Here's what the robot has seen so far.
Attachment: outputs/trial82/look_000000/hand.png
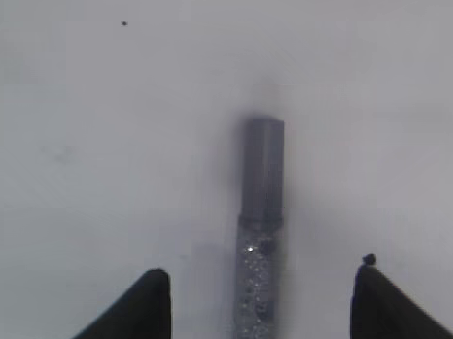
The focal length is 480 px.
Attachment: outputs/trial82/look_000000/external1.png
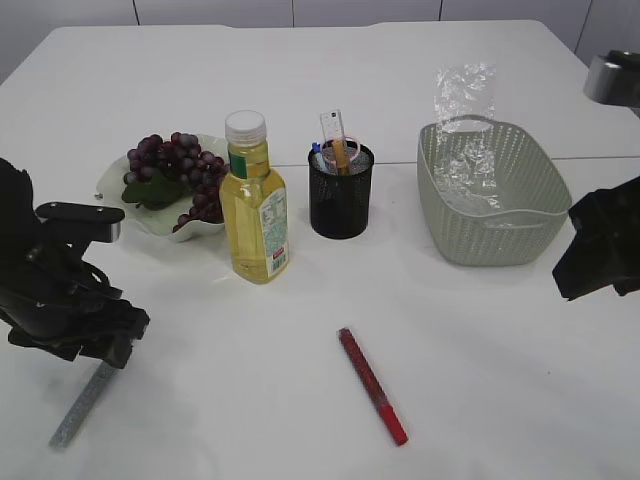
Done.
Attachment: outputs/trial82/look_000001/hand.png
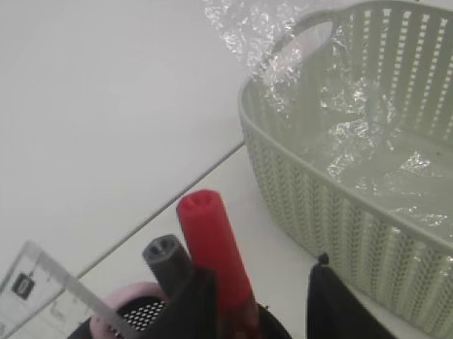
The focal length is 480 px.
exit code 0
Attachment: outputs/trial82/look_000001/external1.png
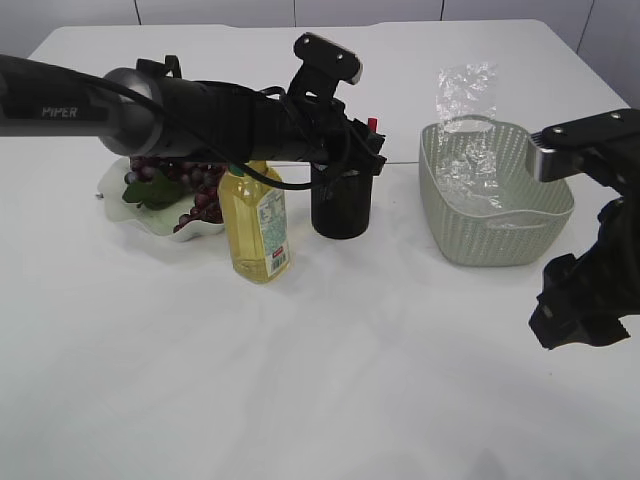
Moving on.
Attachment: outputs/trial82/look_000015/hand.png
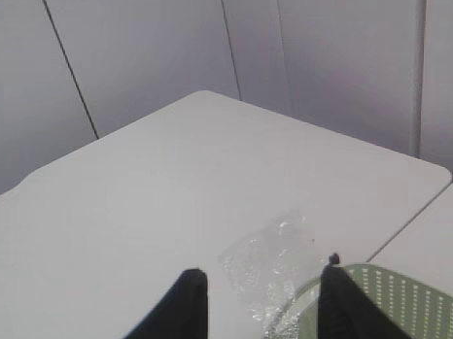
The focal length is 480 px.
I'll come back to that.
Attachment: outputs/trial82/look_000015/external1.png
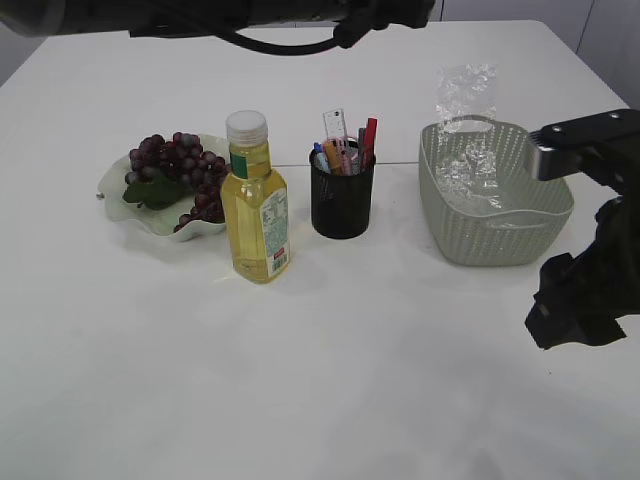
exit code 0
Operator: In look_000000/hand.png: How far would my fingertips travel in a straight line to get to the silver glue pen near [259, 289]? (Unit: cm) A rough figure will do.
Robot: About 2 cm.
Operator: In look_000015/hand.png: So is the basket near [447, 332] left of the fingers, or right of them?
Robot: right
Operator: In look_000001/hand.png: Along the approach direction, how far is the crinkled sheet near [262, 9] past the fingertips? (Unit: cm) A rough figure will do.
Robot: Roughly 16 cm ahead of the tips.
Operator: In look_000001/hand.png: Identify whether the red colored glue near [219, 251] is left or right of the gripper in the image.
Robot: The answer is left.
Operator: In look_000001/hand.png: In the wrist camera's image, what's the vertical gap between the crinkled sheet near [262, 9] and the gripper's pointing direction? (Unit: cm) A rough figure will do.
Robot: Move 7 cm up.
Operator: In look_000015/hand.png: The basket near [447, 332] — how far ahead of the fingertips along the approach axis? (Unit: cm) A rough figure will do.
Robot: Estimated 23 cm.
